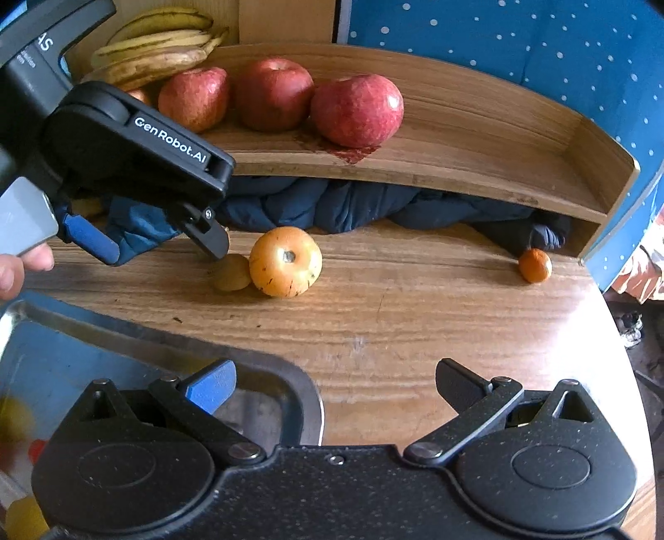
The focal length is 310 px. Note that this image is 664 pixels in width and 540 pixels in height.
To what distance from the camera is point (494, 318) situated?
0.220m

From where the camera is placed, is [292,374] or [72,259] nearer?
[292,374]

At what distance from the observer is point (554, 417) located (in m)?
0.061

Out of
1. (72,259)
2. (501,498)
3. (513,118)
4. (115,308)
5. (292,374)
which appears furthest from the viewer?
(513,118)

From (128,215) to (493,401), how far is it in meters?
0.277

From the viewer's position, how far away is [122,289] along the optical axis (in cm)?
20.8

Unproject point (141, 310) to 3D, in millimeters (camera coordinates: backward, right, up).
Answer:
(-199, -145, -18)

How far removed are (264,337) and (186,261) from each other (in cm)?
9.6

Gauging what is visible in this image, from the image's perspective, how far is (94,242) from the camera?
0.168 meters

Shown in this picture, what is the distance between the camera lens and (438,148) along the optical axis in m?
0.239

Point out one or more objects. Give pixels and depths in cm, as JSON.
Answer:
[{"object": "orange-yellow round fruit", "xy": [286, 262], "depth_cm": 19.2}, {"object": "shiny metal tray", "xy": [266, 374], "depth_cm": 16.9}, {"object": "small brown fruit", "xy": [230, 272], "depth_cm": 20.4}, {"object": "wrinkled little orange fruit", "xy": [535, 265], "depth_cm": 23.5}, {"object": "wooden table", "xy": [414, 332], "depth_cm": 20.8}]

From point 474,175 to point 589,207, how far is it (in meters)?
0.141

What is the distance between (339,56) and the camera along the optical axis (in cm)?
22.5

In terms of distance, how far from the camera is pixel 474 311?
0.223 metres

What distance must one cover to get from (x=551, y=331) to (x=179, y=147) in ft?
0.931

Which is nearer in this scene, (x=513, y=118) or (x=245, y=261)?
(x=245, y=261)

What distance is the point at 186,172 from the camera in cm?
10.1

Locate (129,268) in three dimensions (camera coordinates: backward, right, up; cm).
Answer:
(-22.0, -17.4, 1.5)
